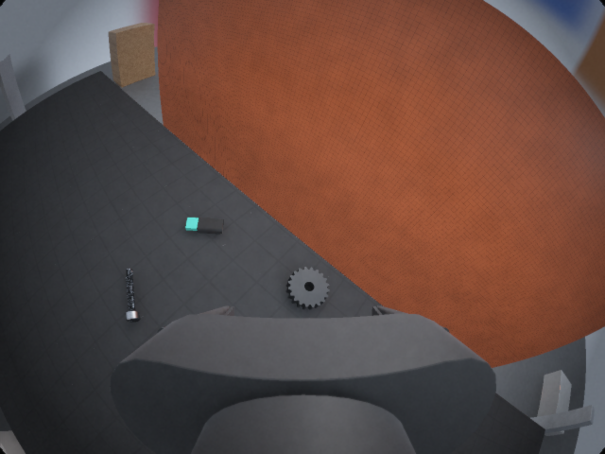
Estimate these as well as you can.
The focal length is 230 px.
Which of the plug at (205, 225) and the bolt at (131, 314) is at the greater distance from the camera?
plug
Given pixel (458, 212) and pixel (120, 308), return the one farther from the camera.
pixel (458, 212)
Estimate, in the real 3D scene, the distance from the plug at (205, 225) to the gear at (311, 282). I need it in centimetres. Just the number.
16.6
Next, the distance between pixel (328, 242) and the bolt at (131, 314). I need it in centimetres. Just the number.
65.7
How far from pixel (458, 212) is pixel (148, 58), in centimetres? Just the number.
293.5
